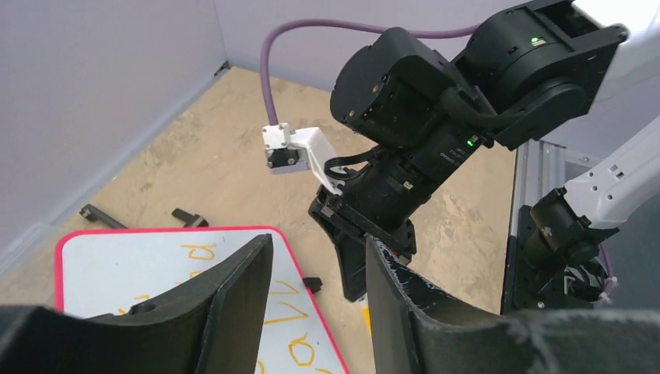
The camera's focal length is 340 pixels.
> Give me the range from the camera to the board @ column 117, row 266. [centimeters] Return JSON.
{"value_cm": 34.8}
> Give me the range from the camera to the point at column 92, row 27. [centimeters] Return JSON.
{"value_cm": 53.4}
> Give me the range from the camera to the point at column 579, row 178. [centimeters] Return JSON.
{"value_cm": 41.2}
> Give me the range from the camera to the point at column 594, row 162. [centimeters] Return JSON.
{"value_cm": 67.0}
